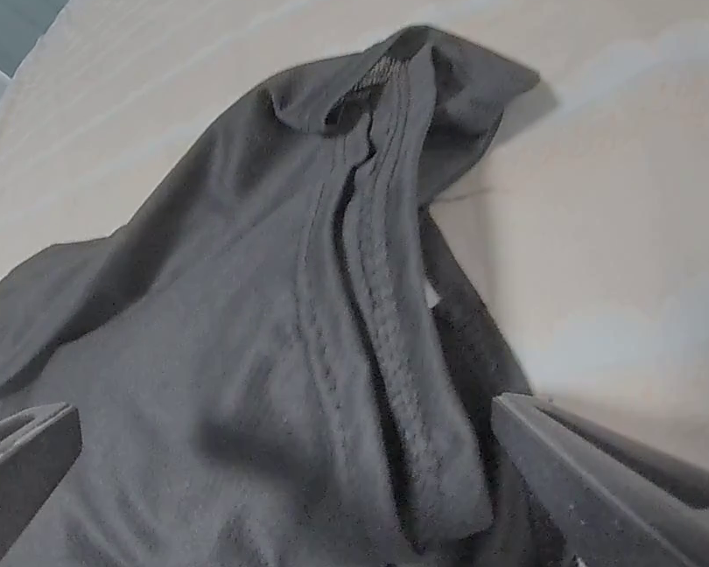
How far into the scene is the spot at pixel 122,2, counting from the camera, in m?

Roughly 0.538m from the viewpoint.

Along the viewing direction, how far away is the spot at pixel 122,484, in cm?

Around 12.8cm.

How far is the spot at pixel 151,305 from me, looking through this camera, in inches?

Depth: 6.7in.

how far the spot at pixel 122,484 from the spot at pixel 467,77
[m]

0.169m or so.

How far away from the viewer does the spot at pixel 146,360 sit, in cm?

Estimated at 15.0cm.

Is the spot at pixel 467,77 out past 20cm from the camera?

No

